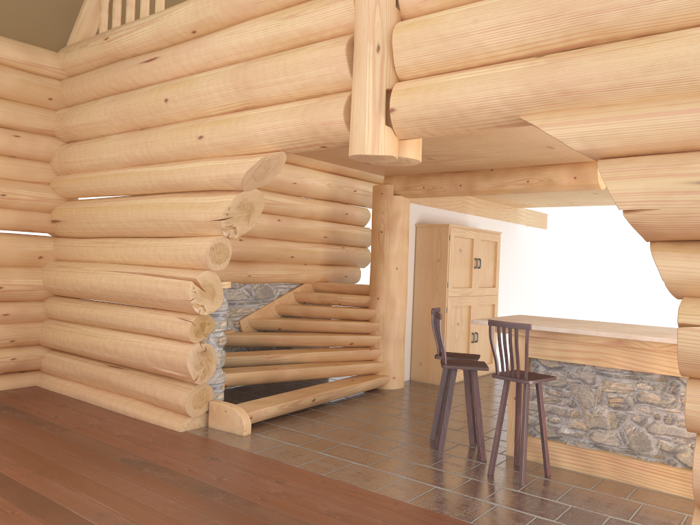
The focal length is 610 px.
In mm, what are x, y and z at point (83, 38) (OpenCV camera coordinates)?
(-3491, -2935, 7948)

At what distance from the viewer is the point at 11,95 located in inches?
297

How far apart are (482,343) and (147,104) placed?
6361 millimetres

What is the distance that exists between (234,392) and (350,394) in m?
1.55

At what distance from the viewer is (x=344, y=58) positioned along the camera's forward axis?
494 cm

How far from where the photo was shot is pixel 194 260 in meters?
6.20

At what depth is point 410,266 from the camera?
9282 mm

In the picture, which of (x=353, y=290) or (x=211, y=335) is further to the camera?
(x=353, y=290)

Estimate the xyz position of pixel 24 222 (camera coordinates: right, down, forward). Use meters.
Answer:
(-4.19, -0.51, 7.79)

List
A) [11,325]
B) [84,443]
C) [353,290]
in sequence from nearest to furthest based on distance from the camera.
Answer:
[84,443]
[11,325]
[353,290]

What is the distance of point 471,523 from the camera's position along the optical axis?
4158 millimetres

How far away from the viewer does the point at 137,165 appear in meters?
6.93

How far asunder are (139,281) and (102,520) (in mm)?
3019

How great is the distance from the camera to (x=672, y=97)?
353 cm

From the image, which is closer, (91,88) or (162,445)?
(162,445)

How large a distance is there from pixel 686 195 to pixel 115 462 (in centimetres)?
469

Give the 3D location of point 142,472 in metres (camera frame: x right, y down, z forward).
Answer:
(-1.68, 1.69, 4.90)

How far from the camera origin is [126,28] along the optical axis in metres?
7.01

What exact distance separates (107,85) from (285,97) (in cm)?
304

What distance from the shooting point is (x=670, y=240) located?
360cm

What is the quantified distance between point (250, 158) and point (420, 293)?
438 centimetres

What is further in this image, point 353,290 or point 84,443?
point 353,290

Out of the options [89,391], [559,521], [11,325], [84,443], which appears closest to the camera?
[559,521]
